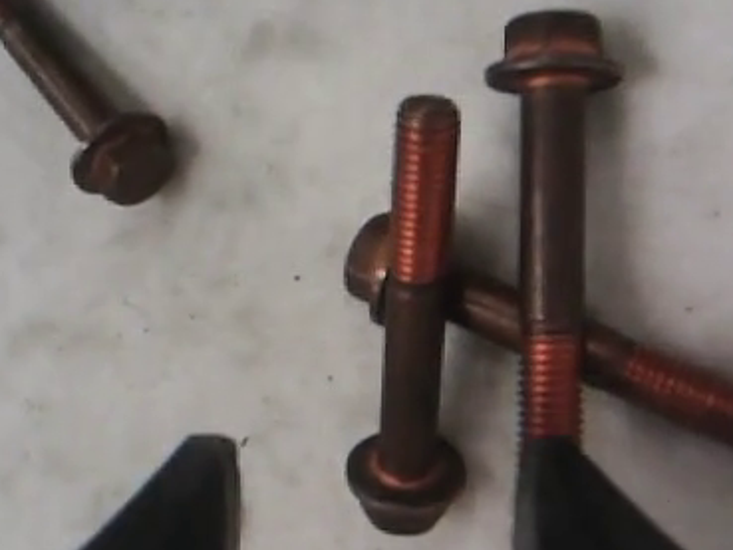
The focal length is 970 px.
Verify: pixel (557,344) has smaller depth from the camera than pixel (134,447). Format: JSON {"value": true}
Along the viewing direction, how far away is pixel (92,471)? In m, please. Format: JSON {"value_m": 0.215}
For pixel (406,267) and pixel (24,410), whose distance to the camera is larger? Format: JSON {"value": "pixel (24,410)"}
